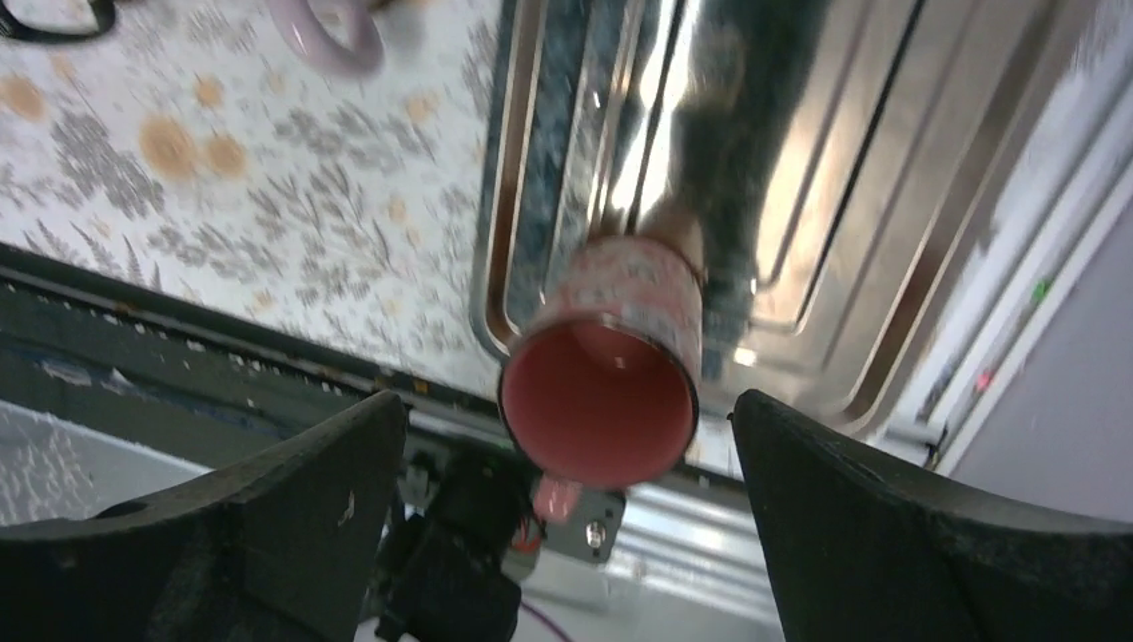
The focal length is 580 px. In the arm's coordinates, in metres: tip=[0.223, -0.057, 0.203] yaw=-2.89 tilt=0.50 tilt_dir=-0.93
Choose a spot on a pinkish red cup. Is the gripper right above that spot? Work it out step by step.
Pinkish red cup: pixel (628, 321)
Spot straight below the gripper: (643, 219)
Gap right in the image ≈ 0.006 m, ignoring height (the point only appears left of the landing spot because of the viewpoint)
Gap up in the image ≈ -0.012 m
Image right, in the arm's axes = (cos(yaw), sin(yaw)) = (cos(-2.89), sin(-2.89)) = (-0.969, -0.249)
Image up, in the arm's axes = (-sin(yaw), cos(yaw)) = (0.249, -0.969)
Move = gap right × image right + gap up × image up = 0.006 × (-0.969, -0.249) + (-0.012) × (0.249, -0.969) = (-0.009, 0.010) m
Goal = tip + move = (0.223, -0.057) + (-0.009, 0.010) = (0.214, -0.047) m
Length of the move = √((-0.009)² + 0.010²) = 0.013 m
Lined up (within 0.02 m)? 0.013 < 0.02, so yes
